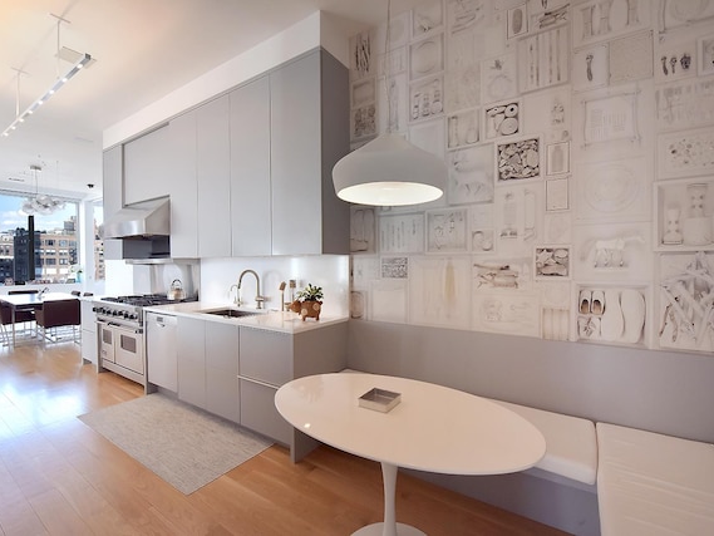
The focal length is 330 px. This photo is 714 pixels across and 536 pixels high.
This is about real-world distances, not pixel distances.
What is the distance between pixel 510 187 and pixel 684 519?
166cm

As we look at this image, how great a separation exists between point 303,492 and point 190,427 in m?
1.29

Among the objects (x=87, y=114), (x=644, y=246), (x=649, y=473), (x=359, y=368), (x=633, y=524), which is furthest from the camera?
(x=87, y=114)

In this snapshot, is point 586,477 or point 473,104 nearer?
point 586,477

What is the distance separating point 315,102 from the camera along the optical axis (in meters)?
2.43

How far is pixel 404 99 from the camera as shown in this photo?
2.44 metres

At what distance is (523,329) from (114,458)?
9.29ft

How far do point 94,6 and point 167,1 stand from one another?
51 cm

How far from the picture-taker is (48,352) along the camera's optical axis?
5154mm

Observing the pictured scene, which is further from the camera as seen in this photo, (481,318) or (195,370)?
(195,370)

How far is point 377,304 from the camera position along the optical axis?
259cm

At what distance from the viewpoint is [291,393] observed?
5.17ft

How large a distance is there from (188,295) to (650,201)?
4.36 m

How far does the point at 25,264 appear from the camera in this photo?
7.72m

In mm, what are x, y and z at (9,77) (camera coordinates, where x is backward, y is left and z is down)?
(-3211, 3193, -1761)

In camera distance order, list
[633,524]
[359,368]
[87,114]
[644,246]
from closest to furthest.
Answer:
[633,524], [644,246], [359,368], [87,114]

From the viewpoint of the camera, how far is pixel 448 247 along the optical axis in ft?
7.39

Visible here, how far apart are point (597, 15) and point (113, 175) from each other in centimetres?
525

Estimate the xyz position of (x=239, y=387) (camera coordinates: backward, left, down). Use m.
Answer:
(-2.59, 0.90, 0.92)

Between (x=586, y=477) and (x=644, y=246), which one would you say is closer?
(x=586, y=477)

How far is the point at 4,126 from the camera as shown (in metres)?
4.38

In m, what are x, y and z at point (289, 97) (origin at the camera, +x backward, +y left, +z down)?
(-2.57, 0.52, -1.32)

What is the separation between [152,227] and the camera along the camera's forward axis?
359 cm
